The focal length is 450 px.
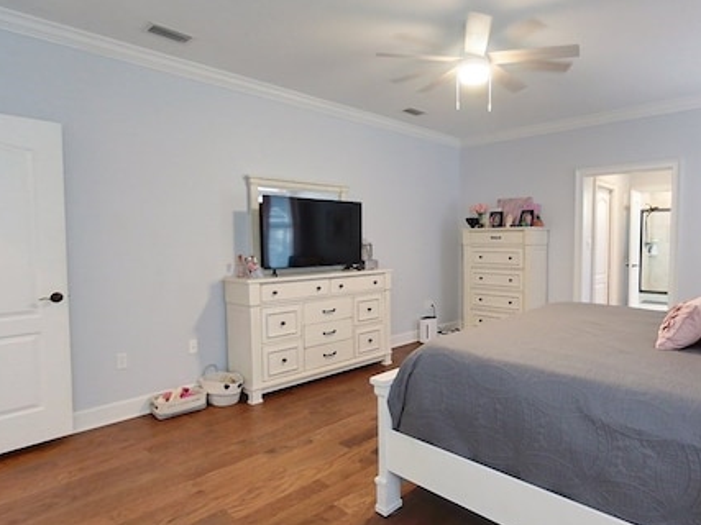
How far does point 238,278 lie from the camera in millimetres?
3841

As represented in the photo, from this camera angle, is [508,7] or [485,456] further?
[508,7]

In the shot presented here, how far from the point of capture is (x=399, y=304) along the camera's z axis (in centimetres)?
522

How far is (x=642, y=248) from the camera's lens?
745cm

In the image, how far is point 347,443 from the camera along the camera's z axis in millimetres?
2828

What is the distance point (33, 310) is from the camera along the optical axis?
303 centimetres

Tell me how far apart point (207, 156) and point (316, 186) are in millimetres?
988

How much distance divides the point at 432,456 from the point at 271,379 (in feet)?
6.71

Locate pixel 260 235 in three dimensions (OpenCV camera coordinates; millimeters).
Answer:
(-726, -228, 3960)

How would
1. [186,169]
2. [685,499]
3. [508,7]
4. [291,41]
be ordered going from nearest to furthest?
[685,499] → [508,7] → [291,41] → [186,169]

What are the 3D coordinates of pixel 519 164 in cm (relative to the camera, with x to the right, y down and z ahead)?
(204, -117, 518)

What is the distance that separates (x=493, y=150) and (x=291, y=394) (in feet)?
12.2

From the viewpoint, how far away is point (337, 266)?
4490 mm

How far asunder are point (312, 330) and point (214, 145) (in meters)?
1.70

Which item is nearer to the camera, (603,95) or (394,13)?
(394,13)

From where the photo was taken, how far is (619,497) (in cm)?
132

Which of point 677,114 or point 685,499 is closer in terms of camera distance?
point 685,499

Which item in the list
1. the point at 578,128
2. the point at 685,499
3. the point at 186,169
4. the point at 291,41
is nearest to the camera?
the point at 685,499

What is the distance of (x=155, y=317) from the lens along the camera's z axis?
11.8ft

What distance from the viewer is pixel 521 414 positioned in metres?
1.60

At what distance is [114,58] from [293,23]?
1.35 metres

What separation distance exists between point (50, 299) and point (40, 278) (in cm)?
14

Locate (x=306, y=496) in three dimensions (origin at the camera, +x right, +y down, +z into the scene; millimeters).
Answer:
(-202, 1159, 2298)
